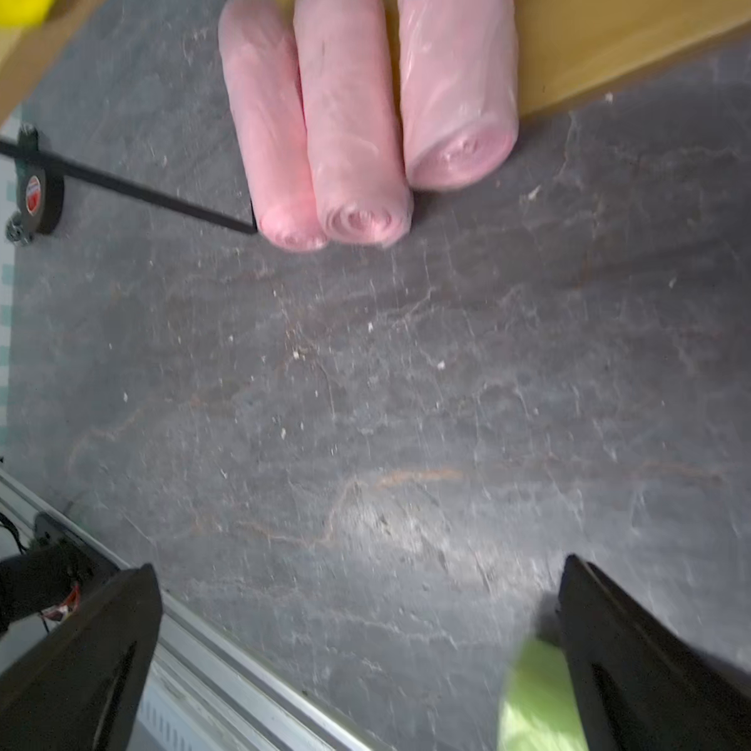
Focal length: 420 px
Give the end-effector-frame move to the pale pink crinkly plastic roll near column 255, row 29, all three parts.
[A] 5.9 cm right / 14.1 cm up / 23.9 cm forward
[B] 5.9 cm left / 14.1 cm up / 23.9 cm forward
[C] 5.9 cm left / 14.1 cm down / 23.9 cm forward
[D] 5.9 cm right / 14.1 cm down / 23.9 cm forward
[B]
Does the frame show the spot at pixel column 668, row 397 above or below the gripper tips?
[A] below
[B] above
[B]
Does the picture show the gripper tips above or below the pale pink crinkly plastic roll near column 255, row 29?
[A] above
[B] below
[B]
